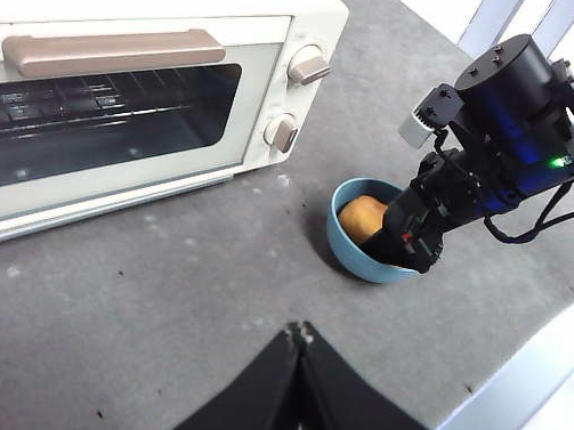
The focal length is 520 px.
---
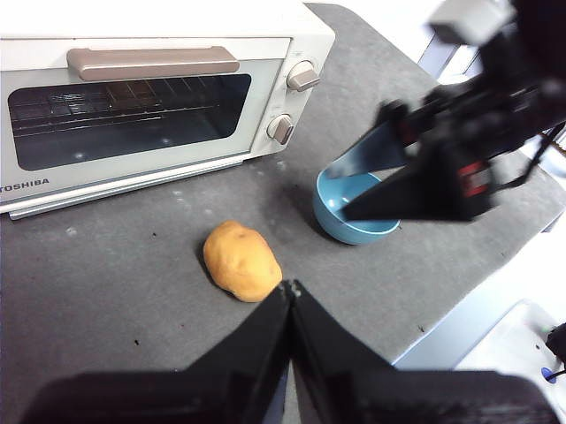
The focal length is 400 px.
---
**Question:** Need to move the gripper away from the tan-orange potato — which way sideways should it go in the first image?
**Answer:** left

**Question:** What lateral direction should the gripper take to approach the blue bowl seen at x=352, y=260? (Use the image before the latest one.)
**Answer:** right

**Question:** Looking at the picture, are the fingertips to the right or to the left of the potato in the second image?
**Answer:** right

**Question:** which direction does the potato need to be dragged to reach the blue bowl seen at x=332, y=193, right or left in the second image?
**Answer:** right

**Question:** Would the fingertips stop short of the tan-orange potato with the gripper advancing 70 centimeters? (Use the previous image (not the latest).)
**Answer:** no

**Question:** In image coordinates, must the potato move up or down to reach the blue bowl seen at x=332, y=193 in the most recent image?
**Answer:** up

